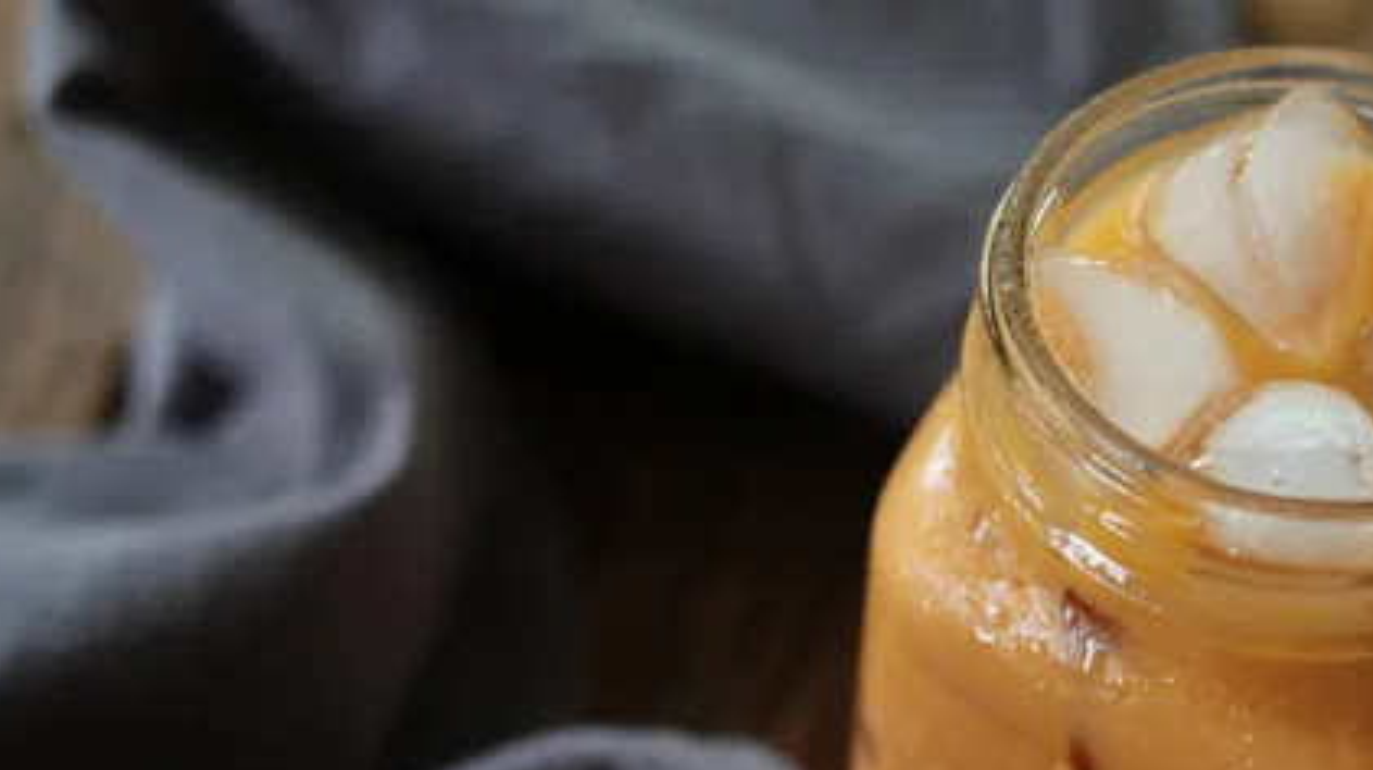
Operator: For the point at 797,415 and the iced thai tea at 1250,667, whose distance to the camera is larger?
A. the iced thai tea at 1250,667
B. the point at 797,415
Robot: B.
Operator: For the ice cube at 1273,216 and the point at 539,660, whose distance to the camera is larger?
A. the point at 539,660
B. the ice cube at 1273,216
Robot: A.
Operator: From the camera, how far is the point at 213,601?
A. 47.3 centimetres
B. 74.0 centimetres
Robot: A.
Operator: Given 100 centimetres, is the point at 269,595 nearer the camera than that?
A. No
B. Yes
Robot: B.
